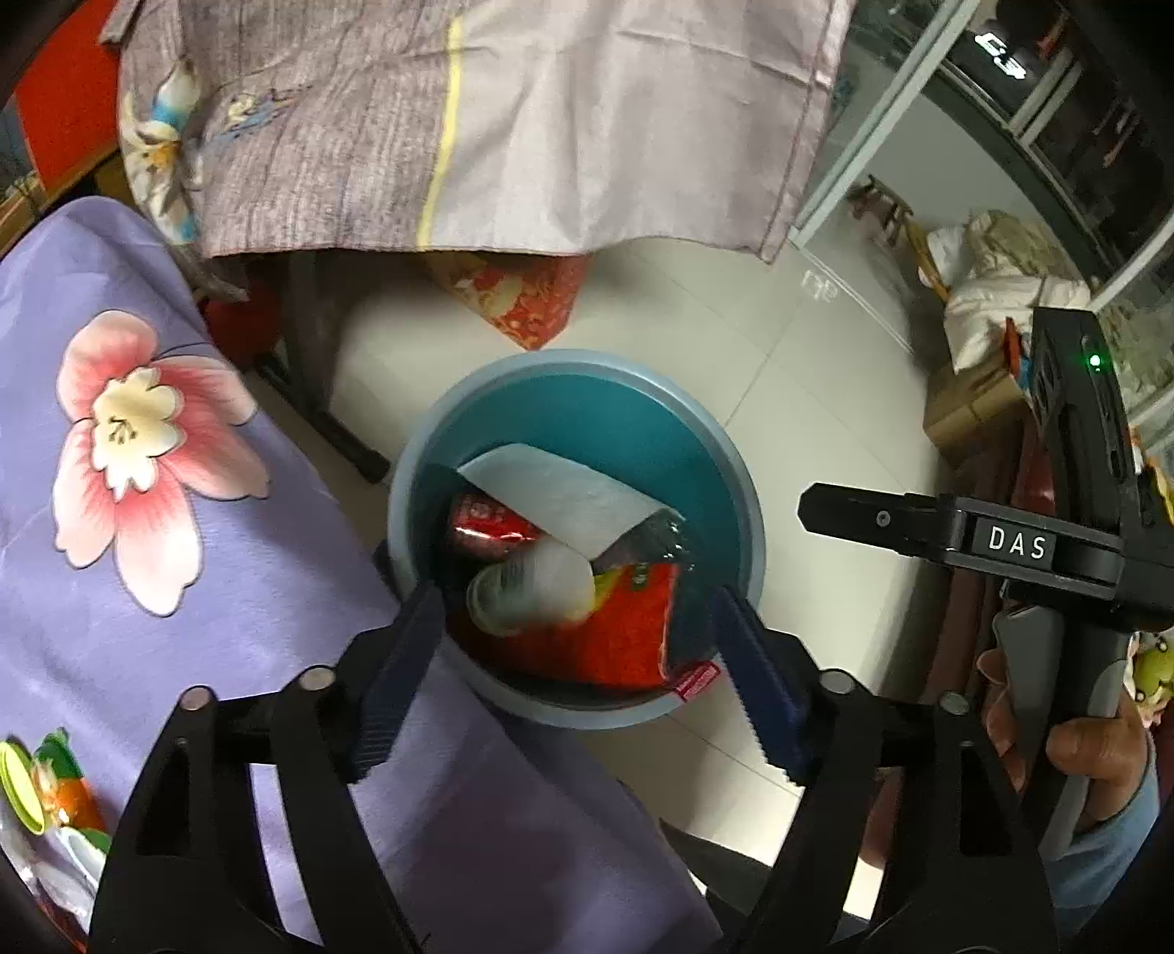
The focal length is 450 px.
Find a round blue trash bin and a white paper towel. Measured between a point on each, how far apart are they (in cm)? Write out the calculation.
Round blue trash bin: at (587, 366), depth ~ 29.7 cm
White paper towel: at (565, 500), depth ~ 28.2 cm
Difference across the image ~ 8.9 cm
Depth difference = 29.7 - 28.2 = 1.5 cm
Distance = sqrt(difference across the image**2 + depth difference**2) = sqrt(8.9**2 + 1.5**2) = 9.0 cm
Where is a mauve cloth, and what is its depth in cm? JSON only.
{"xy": [478, 124], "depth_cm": 32.2}
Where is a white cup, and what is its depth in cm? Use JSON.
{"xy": [535, 587], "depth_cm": 26.4}
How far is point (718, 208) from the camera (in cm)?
42.2
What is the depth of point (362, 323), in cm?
75.7
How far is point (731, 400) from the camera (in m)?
0.89
